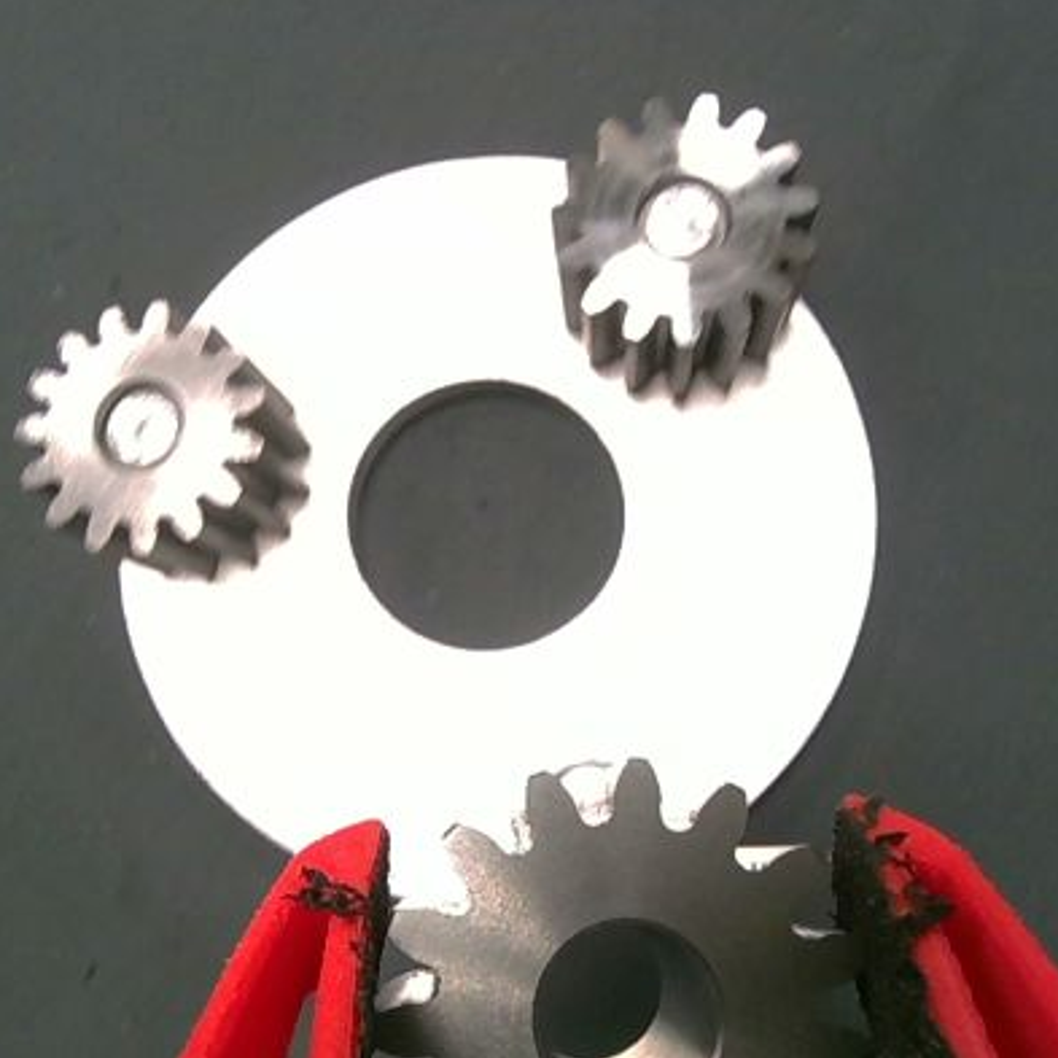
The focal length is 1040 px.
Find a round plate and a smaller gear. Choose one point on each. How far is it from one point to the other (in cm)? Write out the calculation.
Round plate: pixel (321, 714), depth: about 18.1 cm
Smaller gear: pixel (170, 442), depth: about 16.5 cm
Difference in the image plane: about 5.0 cm
Depth difference = 18.1 - 16.5 = 1.6 cm
Straight-line distance = sqrt(difference in the image plane^2 + depth difference^2) = sqrt(5.0^2 + 1.6^2) = 5.2 cm
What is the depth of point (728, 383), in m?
0.18
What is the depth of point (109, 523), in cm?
16.2
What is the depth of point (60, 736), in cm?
18.9
